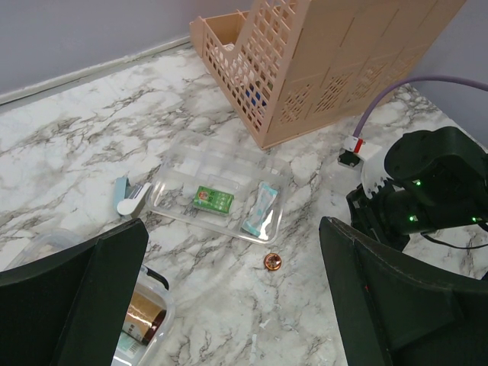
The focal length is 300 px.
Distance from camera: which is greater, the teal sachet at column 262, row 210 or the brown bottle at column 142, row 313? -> The teal sachet.
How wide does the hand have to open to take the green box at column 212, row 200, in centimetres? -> 3.6 centimetres.
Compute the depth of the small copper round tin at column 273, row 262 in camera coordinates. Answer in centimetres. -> 44.9 centimetres.
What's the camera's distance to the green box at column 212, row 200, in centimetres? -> 46.0 centimetres.
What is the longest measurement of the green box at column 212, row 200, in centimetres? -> 5.6 centimetres.
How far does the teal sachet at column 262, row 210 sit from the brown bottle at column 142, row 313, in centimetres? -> 22.9 centimetres.
